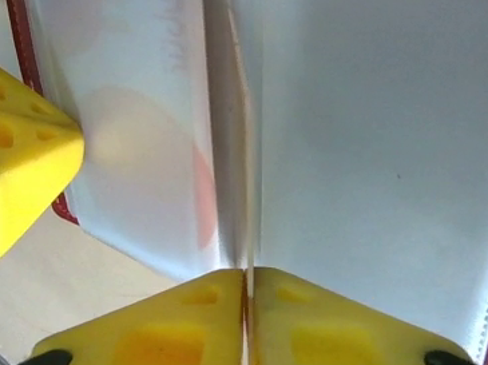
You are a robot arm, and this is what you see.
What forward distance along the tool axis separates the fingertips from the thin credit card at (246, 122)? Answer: Approximately 41 mm.
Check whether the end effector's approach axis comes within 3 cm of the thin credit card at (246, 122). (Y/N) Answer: Y
